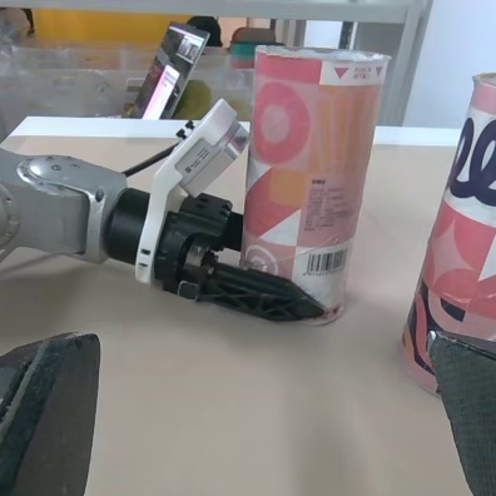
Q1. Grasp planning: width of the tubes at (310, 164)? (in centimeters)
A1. 6.2

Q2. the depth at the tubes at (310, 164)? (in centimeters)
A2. 24.6

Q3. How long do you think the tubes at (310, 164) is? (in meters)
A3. 0.117

